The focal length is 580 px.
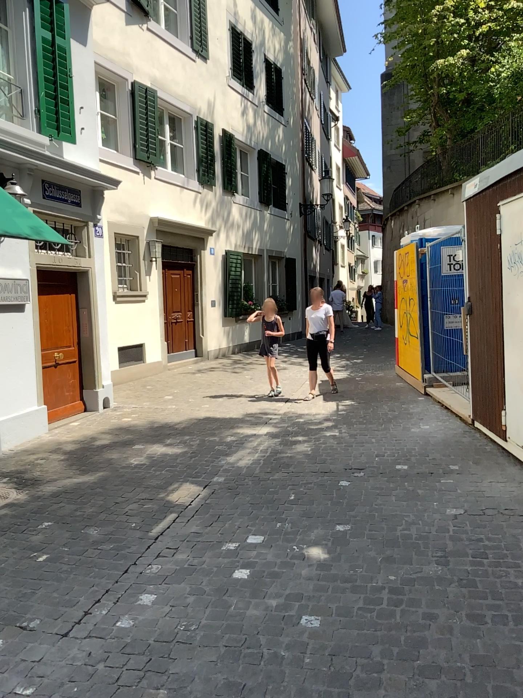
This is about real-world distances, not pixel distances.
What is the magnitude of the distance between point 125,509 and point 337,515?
1.55 metres

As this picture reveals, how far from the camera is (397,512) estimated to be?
3943mm

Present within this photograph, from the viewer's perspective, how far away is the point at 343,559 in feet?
10.9

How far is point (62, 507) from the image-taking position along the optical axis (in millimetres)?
4340

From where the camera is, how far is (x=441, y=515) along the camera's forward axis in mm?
3865

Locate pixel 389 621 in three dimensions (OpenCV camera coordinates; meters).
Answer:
(0.59, 1.27, 2.69)

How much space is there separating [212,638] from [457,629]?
1101 millimetres

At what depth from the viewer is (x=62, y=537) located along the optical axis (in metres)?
3.83

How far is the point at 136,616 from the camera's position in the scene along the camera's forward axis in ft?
9.43

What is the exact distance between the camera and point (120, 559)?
3.50 meters

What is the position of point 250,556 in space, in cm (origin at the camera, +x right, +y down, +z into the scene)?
(-7, 124, 344)

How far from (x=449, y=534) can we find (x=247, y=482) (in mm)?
1747

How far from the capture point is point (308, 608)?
9.35ft

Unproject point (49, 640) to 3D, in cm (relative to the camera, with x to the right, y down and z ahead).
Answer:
(-100, 137, 271)

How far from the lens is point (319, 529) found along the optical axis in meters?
3.77
